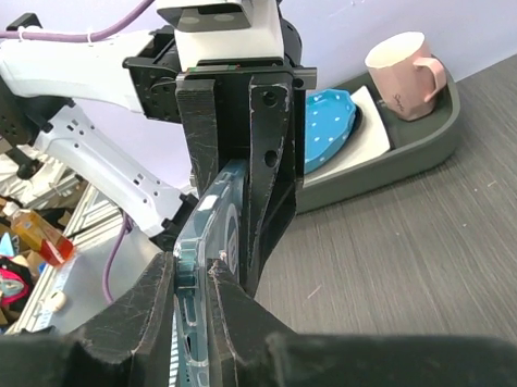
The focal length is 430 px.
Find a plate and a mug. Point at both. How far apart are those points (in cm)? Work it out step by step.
Plate: pixel (330, 109), depth ≈ 70.3 cm
Mug: pixel (407, 74), depth ≈ 59.0 cm
Offset across the image ≈ 7.6 cm
Depth offset = 70.3 - 59.0 = 11.3 cm
Distance = sqrt(offset across the image^2 + depth offset^2) = sqrt(7.6^2 + 11.3^2) = 13.6 cm
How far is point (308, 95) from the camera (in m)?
0.763
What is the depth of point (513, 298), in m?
0.395
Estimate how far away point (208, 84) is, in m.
0.227
